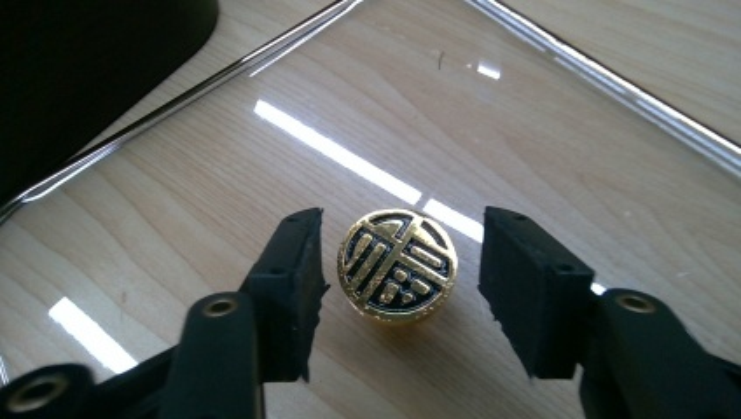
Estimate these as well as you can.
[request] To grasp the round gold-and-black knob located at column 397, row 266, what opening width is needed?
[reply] 3.2 cm
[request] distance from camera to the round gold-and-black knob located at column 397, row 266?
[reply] 10.5 cm
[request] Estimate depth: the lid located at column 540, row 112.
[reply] 15.7 cm
